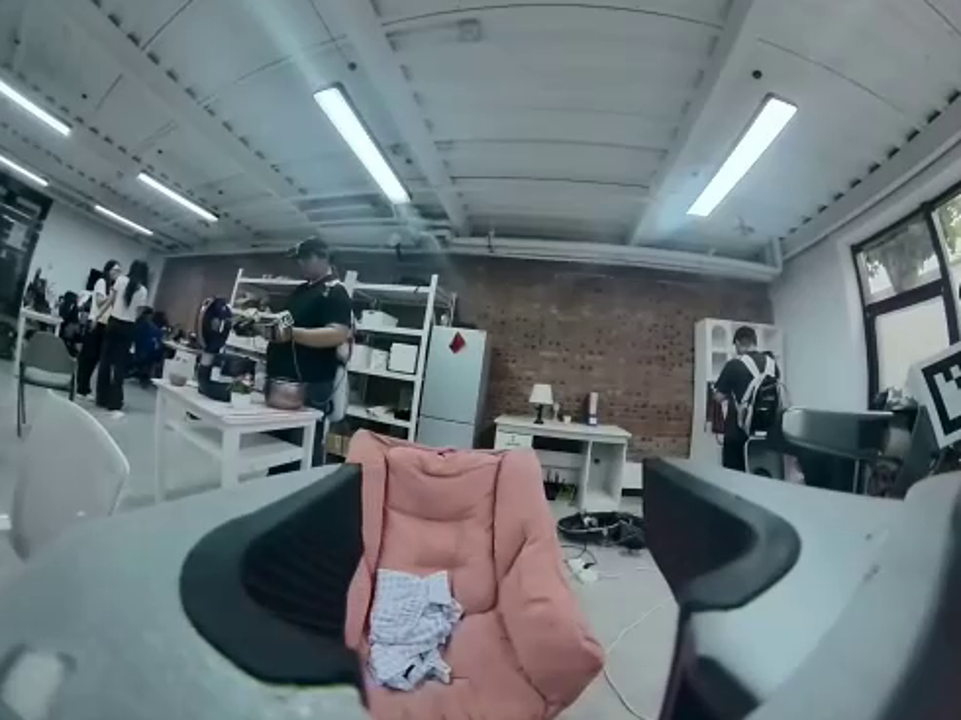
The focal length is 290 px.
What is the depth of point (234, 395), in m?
1.03
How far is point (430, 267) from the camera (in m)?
3.63
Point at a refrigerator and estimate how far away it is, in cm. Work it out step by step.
Pixel: (457, 377)
Opposite edges: (424, 384), (484, 391)
Span in the image = √((484 - 424)² + (391 - 384)²) = 60 px
Actual span ≈ 57.2 cm
Distance = focal length · actual span / span in the image = 290 · 57.2 / 60 = 276.5 cm
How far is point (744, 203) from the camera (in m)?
2.33
